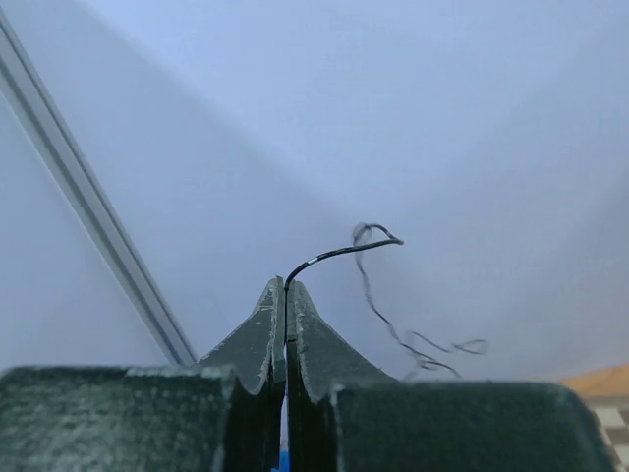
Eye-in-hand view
Camera distance of point <541, 228>? (in centimetres) Spell it out.
sixty-one centimetres

Depth check: is point <542, 177> in front of point <206, 77> from the camera's point of view?
no

I'd like the distance from the camera to point <148, 26>. (in centimetres) Spell it out.
forty-five centimetres

Can you tell me which is farther away, point <27, 239> or point <108, 170>?
point <108, 170>

What's the distance to point <169, 89> from the camera position? (in centimetres) Spell it out.
forty-eight centimetres

